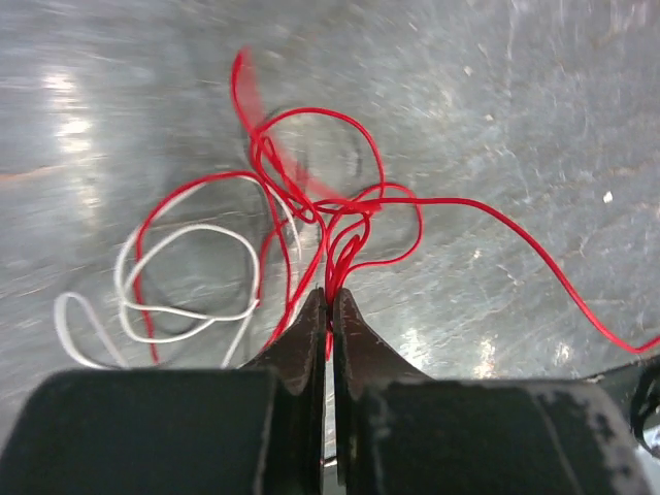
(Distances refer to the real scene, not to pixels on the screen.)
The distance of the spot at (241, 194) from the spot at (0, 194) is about 8.1 cm.
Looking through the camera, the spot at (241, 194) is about 16.5 cm away.
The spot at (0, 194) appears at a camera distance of 13.5 cm.
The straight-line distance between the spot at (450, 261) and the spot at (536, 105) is 9.0 cm.
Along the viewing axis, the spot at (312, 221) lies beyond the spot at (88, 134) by 4.2 cm.
